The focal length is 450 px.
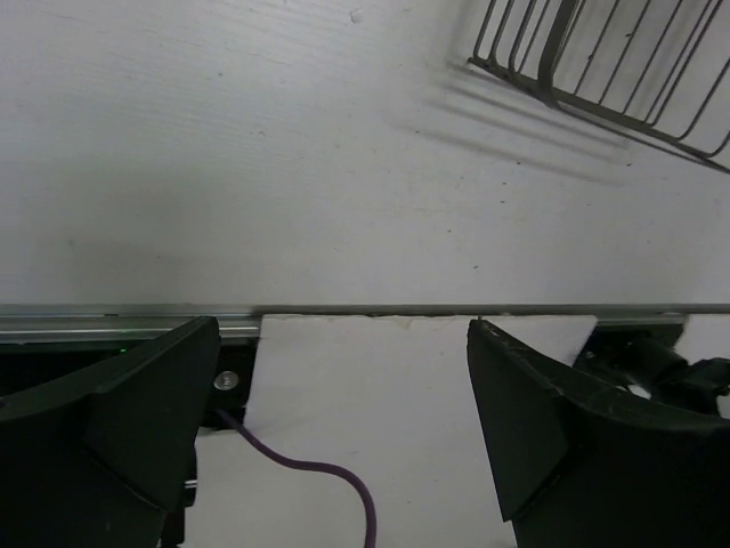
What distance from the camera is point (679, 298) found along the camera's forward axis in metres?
0.601

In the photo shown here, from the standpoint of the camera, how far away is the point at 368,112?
0.316 meters

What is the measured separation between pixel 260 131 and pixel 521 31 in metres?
0.206

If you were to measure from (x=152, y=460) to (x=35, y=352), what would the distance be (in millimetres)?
267

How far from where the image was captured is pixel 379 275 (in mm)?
390

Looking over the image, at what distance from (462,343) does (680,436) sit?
42.6 centimetres

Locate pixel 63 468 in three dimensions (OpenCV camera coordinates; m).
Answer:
(-0.048, 0.031, 0.073)

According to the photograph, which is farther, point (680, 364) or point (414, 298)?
point (680, 364)

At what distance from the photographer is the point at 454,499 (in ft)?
2.073

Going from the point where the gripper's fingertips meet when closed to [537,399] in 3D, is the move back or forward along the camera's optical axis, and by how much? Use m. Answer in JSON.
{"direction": "back", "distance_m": 0.059}

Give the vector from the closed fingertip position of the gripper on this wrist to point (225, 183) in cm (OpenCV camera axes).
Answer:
(-8.3, -8.1, 15.4)

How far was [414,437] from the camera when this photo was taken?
0.521 meters

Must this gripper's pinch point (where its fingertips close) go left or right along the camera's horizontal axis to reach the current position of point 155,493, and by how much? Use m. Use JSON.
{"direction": "left", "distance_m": 0.042}

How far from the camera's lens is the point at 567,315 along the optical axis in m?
0.518

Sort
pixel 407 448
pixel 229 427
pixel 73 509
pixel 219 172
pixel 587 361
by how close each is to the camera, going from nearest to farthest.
1. pixel 73 509
2. pixel 219 172
3. pixel 229 427
4. pixel 407 448
5. pixel 587 361

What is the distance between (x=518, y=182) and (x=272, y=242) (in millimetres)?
224

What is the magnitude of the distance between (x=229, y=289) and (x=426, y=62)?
219 millimetres

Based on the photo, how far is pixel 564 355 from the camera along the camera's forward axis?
54.9 centimetres

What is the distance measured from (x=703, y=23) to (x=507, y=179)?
217 mm

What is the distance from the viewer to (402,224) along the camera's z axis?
37.3 centimetres

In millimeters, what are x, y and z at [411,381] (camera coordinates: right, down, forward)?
(57, 108, 468)

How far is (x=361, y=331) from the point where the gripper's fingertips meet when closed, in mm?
261

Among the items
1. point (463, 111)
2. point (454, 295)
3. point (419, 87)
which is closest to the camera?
point (419, 87)

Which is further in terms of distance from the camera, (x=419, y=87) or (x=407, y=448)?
(x=407, y=448)

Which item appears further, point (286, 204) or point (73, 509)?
point (286, 204)

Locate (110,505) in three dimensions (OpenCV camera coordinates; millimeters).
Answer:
(-48, 44, 87)

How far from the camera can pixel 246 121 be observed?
289mm
